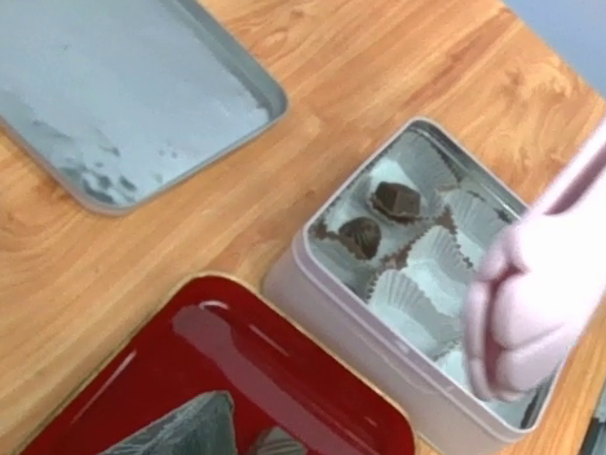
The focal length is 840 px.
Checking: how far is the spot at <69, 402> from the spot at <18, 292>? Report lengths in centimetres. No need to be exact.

That's roughly 6 centimetres.

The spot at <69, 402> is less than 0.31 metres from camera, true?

no

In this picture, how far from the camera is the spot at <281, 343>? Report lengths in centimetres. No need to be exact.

I'd estimate 50 centimetres.

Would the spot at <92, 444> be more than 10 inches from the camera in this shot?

yes

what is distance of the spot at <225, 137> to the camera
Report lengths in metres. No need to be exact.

Approximately 0.58 metres.

